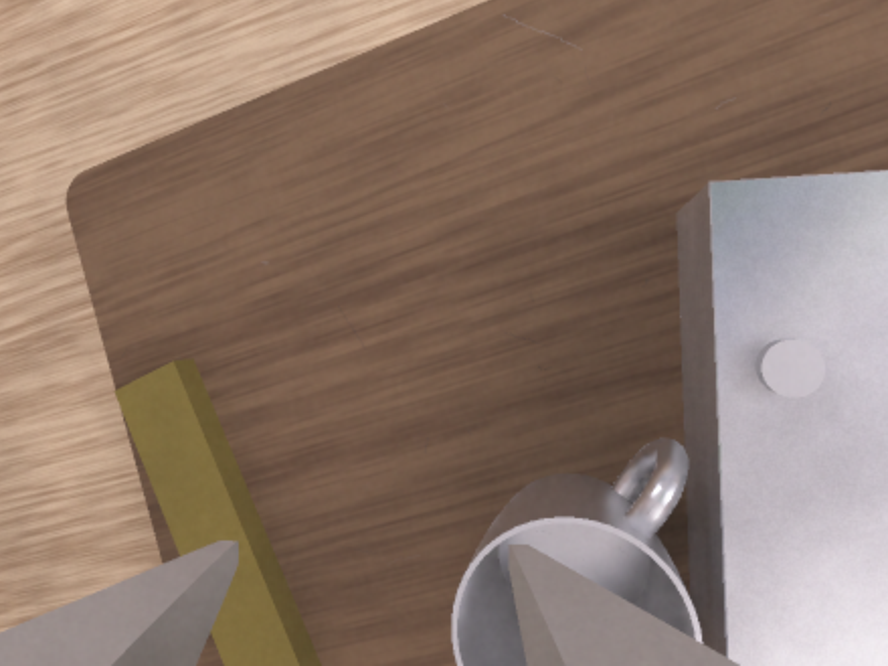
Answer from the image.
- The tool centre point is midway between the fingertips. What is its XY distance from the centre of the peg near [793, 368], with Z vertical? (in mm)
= 106
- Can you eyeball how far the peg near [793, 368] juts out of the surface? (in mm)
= 7
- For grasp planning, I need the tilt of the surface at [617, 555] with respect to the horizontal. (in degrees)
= 0
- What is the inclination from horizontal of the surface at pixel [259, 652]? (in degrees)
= 0
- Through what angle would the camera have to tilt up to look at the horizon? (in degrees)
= 80
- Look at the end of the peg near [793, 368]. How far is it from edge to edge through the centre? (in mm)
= 17
